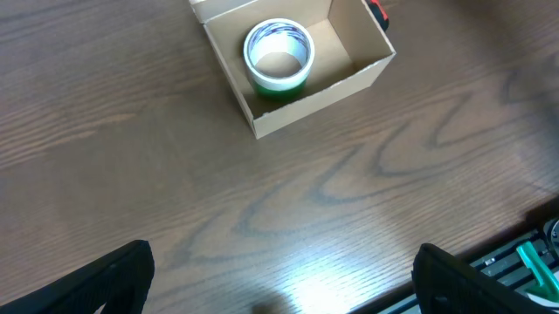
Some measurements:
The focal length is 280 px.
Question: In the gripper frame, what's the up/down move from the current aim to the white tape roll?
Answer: Up: 52 mm.

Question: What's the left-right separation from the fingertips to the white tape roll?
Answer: Left: 5 mm.

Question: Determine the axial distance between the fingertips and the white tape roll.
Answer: Roughly 351 mm.

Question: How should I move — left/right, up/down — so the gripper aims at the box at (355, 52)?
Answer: Right: 109 mm; up: 27 mm.

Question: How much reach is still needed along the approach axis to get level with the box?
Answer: Roughly 370 mm.

